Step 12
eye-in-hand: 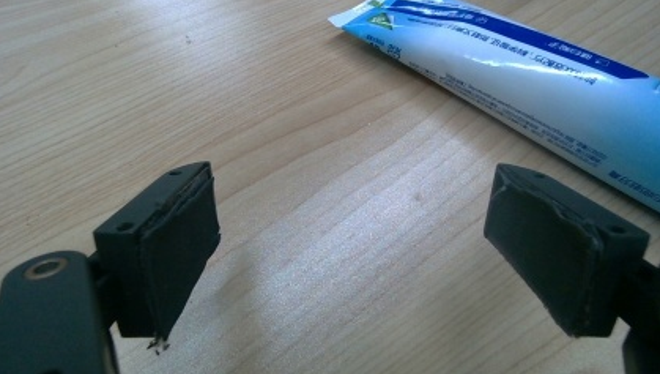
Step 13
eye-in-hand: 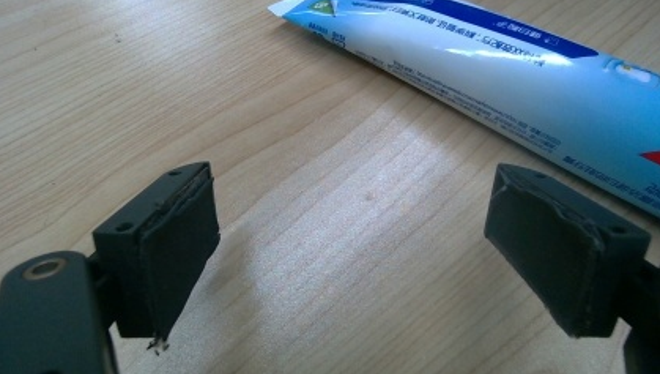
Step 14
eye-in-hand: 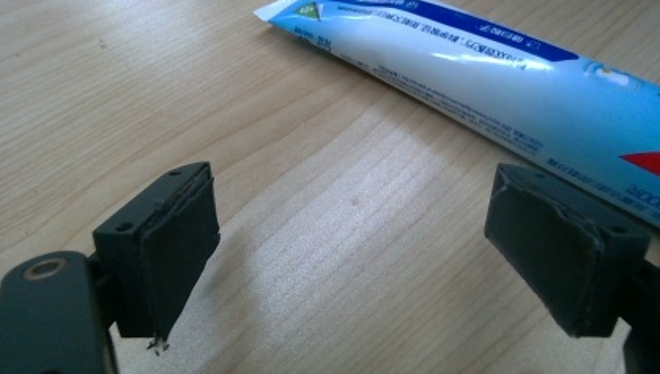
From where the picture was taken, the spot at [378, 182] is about 128 millimeters away.
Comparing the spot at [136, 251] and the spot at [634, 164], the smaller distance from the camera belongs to the spot at [136, 251].
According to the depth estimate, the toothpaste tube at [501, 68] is 114 millimeters from the camera.
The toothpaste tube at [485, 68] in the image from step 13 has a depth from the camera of 117 millimeters.
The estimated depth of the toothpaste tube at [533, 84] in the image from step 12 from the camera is 126 millimeters.
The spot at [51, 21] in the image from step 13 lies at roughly 164 millimeters from the camera.
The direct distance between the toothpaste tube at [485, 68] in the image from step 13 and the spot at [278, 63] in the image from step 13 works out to 86 millimeters.
